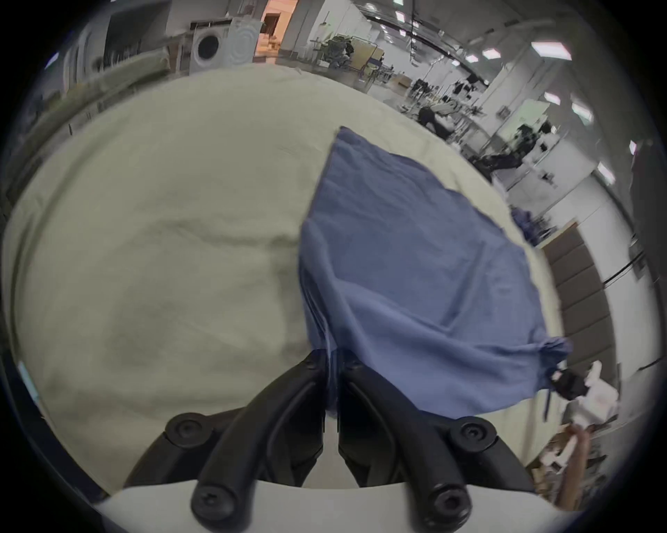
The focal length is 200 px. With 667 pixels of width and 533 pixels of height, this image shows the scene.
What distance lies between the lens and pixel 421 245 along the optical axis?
20.2 centimetres

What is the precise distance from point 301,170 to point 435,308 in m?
0.197

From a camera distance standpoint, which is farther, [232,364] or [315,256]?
[315,256]

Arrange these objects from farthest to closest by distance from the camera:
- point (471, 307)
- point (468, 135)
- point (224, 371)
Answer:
point (468, 135)
point (471, 307)
point (224, 371)

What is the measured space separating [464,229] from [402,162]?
6.04 inches

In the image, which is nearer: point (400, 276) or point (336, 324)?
point (336, 324)

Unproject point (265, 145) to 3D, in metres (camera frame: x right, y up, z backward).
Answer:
(-0.080, 0.144, -0.196)

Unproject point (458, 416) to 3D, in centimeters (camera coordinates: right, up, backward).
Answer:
(11.9, -14.2, -12.6)

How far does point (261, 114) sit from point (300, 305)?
11.74 inches

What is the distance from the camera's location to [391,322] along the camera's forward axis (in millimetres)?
139

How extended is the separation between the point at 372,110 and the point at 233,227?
57.2 cm

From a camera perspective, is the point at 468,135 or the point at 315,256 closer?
the point at 315,256

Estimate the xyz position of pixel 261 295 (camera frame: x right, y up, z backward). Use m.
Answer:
(-0.047, -0.019, -0.122)

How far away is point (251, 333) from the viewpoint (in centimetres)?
10.9

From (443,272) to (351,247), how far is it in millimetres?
114

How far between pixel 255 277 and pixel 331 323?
0.059m

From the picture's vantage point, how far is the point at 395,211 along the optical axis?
21.2cm

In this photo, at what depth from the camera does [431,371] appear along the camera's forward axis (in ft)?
0.468

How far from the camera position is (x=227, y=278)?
0.118m

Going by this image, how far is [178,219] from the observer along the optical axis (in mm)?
120

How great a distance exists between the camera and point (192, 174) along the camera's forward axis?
143 mm

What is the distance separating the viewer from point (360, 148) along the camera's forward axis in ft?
0.865

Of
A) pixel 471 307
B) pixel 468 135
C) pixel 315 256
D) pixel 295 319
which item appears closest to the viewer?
pixel 295 319
